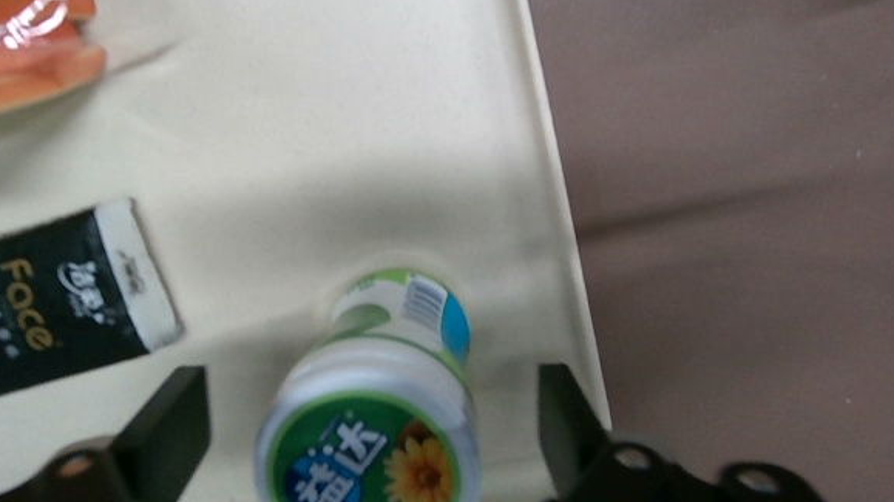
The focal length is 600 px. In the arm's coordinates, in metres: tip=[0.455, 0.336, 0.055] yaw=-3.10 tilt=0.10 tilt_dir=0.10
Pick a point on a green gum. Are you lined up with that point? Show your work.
Green gum: at (369, 447)
Spot straight below the gripper: (378, 373)
Offset right in the picture ≈ 0.002 m
Offset up in the picture ≈ -0.008 m
Picture right, in the arm's axes = (cos(yaw), sin(yaw)) = (cos(-3.10), sin(-3.10)) = (-0.999, -0.042)
Picture up, in the arm's axes = (-sin(yaw), cos(yaw)) = (0.042, -0.999)
Move = offset right × picture right + offset up × picture up = 0.002 × (-0.999, -0.042) + (-0.008) × (0.042, -0.999) = (-0.002, 0.008) m
New position = tip + move = (0.455, 0.336) + (-0.002, 0.008) = (0.453, 0.344) m
Length of the move = √((-0.002)² + 0.008²) = 0.008 m
Lined up (within 0.02 m)? 0.008 < 0.02, so yes
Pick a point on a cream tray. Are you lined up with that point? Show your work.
Cream tray: at (348, 105)
Spot straight below the gripper: (378, 373)
Offset right in the picture ≈ -0.019 m
Offset up in the picture ≈ 0.069 m
Picture right, in the arm's axes = (cos(yaw), sin(yaw)) = (cos(-3.10), sin(-3.10)) = (-0.999, -0.042)
Picture up, in the arm's axes = (-sin(yaw), cos(yaw)) = (0.042, -0.999)
Move = offset right × picture right + offset up × picture up = -0.019 × (-0.999, -0.042) + 0.069 × (0.042, -0.999) = (0.022, -0.068) m
New position = tip + move = (0.455, 0.336) + (0.022, -0.068) = (0.477, 0.268) m
Length of the move = √(0.022² + (-0.068)²) = 0.071 m
Lined up (within 0.02 m)? 0.071 ≥ 0.02, so no
